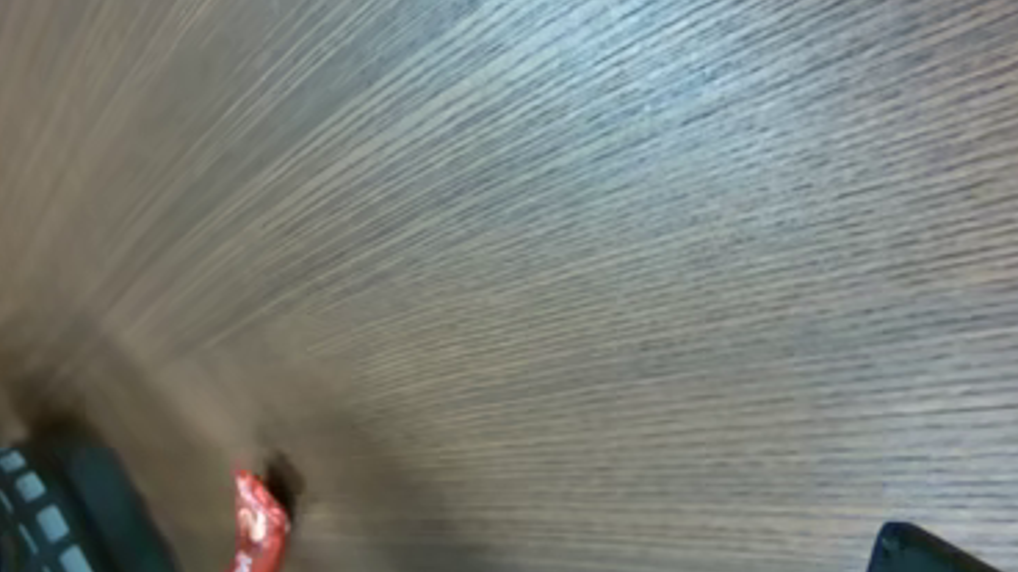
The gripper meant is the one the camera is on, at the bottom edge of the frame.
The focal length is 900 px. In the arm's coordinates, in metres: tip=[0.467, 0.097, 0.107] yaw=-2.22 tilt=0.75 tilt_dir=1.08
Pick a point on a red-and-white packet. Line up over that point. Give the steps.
Red-and-white packet: pixel (264, 526)
Spot straight below the gripper: (855, 188)
Offset right in the image ≈ -0.216 m
Offset up in the image ≈ -0.259 m
Image right, in the arm's axes = (cos(yaw), sin(yaw)) = (cos(-2.22), sin(-2.22)) = (-0.605, -0.797)
Image up, in the arm's axes = (-sin(yaw), cos(yaw)) = (0.797, -0.605)
Move = offset right × image right + offset up × image up = -0.216 × (-0.605, -0.797) + (-0.259) × (0.797, -0.605) = (-0.076, 0.329) m
Target = tip + move = (0.467, 0.097) + (-0.076, 0.329) = (0.391, 0.426) m
Distance to move = √((-0.076)² + 0.329²) = 0.338 m
Lined up before moving (within 0.02 m)? 0.338 ≥ 0.02, so no
